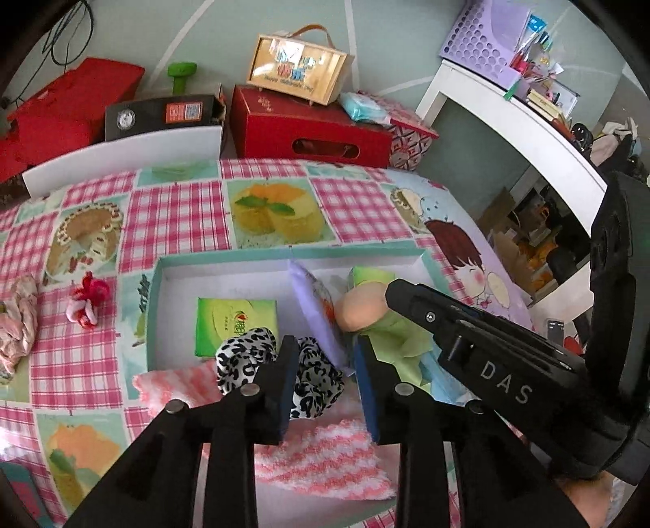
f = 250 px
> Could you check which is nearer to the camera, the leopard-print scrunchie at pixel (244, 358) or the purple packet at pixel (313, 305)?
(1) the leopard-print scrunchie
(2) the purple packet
1
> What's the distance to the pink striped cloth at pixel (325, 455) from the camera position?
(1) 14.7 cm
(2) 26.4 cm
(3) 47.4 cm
1
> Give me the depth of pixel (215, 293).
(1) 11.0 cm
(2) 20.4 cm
2
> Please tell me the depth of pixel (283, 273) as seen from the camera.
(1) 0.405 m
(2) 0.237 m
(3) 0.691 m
2
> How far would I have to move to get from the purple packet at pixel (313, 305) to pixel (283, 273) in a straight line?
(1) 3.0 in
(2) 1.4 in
1
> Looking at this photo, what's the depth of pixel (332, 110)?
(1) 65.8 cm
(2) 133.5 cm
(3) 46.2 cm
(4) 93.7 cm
3
